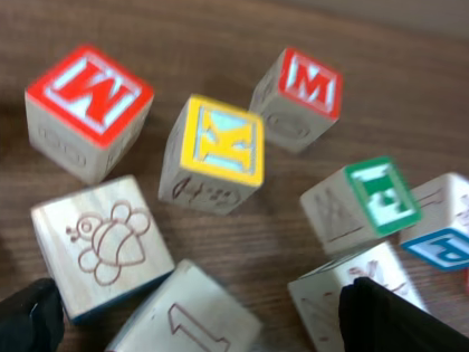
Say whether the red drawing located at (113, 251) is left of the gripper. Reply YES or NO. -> YES.
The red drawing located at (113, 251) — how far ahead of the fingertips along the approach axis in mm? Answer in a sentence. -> The red drawing located at (113, 251) is 10 mm ahead.
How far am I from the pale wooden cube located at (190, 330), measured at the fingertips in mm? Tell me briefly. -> 12 mm, roughly.
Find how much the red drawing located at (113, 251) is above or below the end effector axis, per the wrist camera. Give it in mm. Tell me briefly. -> Roughly 7 mm up.
